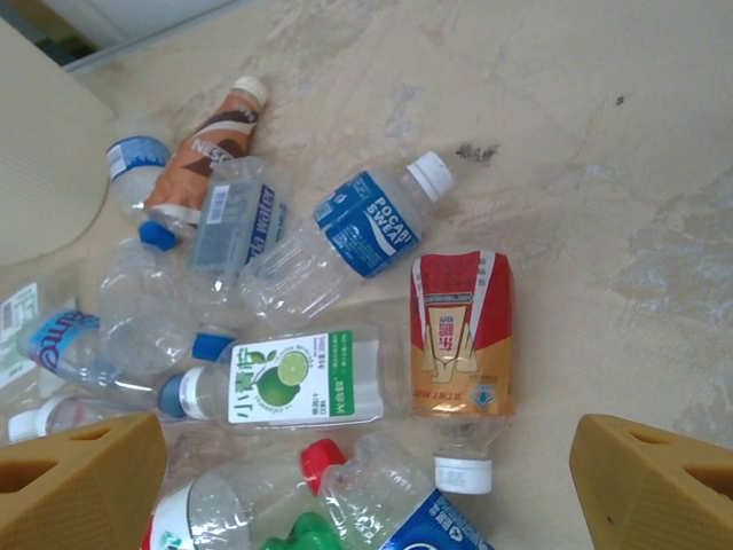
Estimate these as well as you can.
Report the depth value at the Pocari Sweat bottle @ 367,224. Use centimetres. The depth is 28.5 centimetres.
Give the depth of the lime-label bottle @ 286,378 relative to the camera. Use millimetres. The depth is 292 millimetres.
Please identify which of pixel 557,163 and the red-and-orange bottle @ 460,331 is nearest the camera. Looks like the red-and-orange bottle @ 460,331.
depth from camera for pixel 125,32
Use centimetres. Depth: 70.0 centimetres.
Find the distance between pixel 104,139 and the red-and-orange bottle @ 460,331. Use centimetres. Around 49.7 centimetres, point to point.
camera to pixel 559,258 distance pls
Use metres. The camera is 0.288 metres from pixel 559,258.
